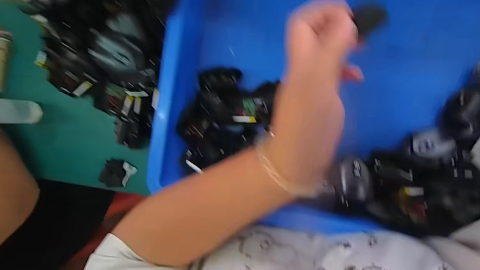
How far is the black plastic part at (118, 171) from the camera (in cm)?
38.4
